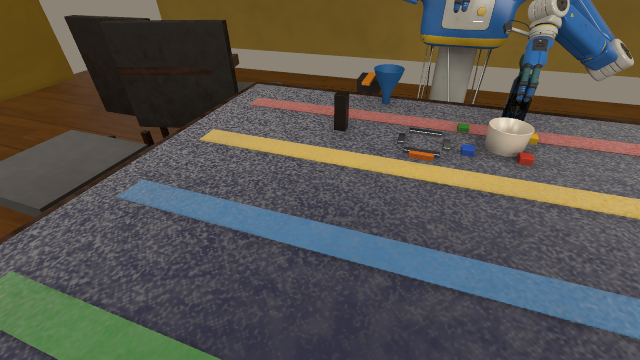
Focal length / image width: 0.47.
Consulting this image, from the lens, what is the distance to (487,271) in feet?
1.601

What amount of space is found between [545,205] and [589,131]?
0.448m

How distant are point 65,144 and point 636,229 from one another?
6.743 feet

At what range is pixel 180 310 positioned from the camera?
1.467 ft

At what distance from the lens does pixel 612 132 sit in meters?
0.869

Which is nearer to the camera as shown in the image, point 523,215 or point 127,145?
point 523,215

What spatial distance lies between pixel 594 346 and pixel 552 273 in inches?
4.50

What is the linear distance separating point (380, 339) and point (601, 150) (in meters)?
0.793

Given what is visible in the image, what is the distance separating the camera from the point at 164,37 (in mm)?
1299

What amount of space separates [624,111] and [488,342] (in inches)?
141.00

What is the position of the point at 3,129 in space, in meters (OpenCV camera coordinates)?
(-2.801, -0.447, 2.716)

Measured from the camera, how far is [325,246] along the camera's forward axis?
0.537 metres

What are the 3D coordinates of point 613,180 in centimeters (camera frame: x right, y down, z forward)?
(65.5, 0.1, 68.5)

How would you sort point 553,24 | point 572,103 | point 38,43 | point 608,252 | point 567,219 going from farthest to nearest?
1. point 38,43
2. point 572,103
3. point 553,24
4. point 567,219
5. point 608,252

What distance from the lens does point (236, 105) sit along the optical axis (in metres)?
1.085

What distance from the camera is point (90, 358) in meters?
0.391

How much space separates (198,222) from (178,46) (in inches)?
40.92

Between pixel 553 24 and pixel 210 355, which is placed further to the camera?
pixel 553 24

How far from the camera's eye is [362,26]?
13.957ft

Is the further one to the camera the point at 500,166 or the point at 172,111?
the point at 172,111

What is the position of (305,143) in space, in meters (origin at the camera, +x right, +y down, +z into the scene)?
(-0.040, -0.101, 0.850)

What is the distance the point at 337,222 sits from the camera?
59.1 centimetres

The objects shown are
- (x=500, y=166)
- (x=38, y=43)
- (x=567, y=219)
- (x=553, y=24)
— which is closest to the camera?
(x=567, y=219)
